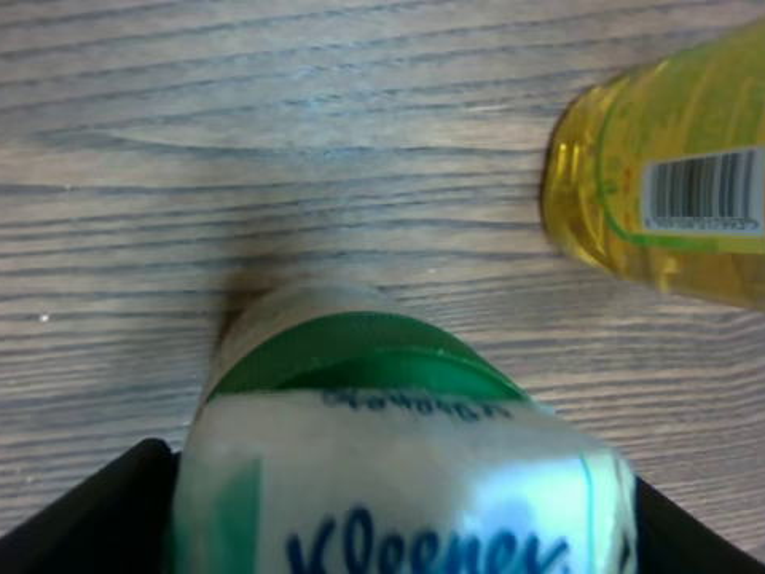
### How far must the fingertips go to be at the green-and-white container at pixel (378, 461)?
About 4.0 centimeters.

